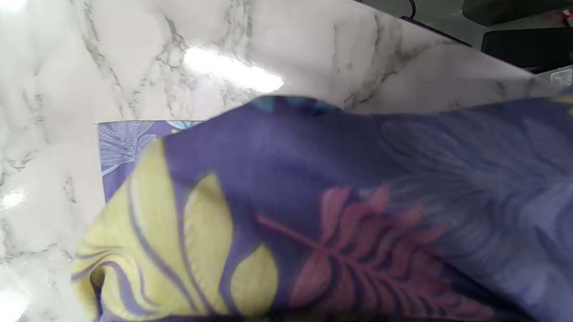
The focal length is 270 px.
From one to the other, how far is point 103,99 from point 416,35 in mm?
202

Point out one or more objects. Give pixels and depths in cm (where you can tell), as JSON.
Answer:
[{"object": "pillowcase", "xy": [357, 206]}, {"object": "marble table", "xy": [56, 56], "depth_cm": 17.4}]

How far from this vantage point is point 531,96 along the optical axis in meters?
0.16

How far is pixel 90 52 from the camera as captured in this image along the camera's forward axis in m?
0.17

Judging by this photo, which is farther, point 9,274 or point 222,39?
point 9,274

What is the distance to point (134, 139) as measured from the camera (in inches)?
7.36

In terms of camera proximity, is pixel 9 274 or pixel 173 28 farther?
pixel 9 274

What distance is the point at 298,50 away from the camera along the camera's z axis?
0.16 metres

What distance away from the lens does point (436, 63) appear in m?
0.16

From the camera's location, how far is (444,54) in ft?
0.53

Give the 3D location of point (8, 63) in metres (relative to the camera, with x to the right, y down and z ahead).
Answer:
(-0.193, -0.068, 0.177)

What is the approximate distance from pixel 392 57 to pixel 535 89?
0.08 metres

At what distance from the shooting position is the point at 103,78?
176 mm

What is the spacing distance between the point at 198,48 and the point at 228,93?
0.03 metres

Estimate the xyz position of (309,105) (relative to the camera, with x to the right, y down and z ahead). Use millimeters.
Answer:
(14, -34, 172)

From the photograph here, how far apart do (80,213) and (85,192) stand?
0.070 feet

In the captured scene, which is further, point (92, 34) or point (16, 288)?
point (16, 288)

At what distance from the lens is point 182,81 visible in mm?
174
